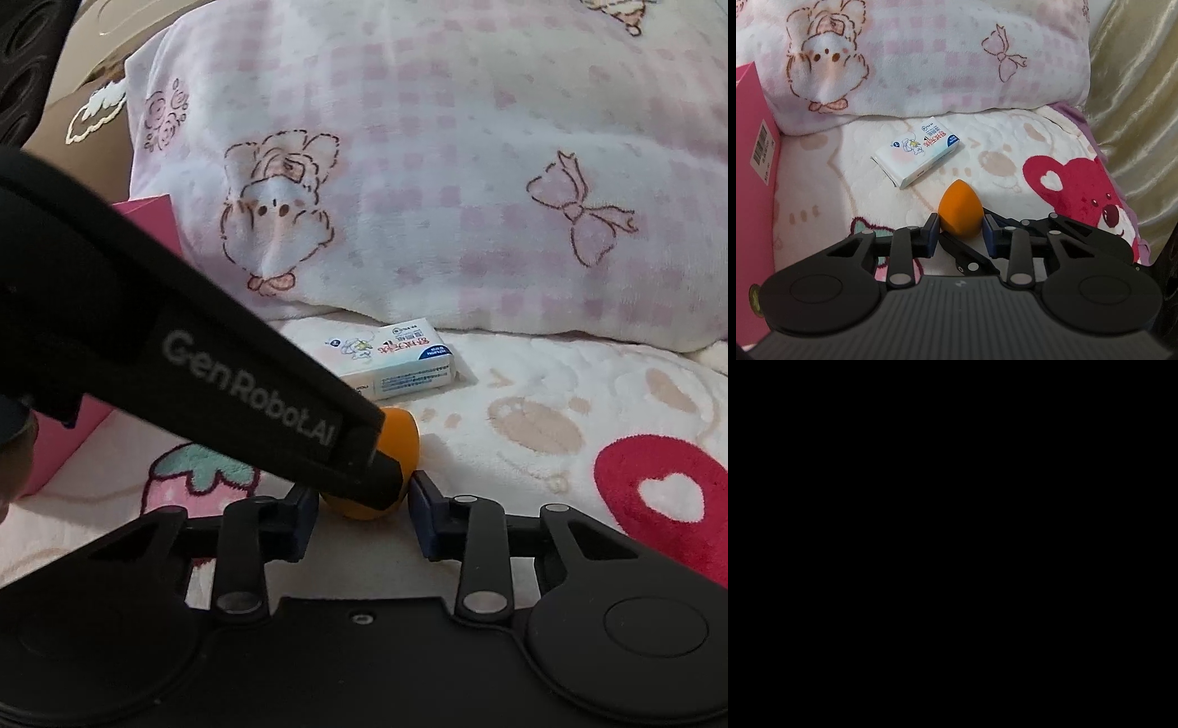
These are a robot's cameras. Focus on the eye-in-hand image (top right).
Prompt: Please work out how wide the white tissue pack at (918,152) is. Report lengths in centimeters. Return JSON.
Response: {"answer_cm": 4.3}

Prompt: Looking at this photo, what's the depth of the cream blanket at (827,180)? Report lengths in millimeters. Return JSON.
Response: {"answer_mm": 166}

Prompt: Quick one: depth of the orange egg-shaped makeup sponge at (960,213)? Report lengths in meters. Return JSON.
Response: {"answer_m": 0.154}

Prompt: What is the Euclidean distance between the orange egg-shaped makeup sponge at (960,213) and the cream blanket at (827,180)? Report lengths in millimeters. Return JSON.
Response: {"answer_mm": 128}

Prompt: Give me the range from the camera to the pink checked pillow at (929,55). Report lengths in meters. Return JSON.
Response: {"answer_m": 0.200}

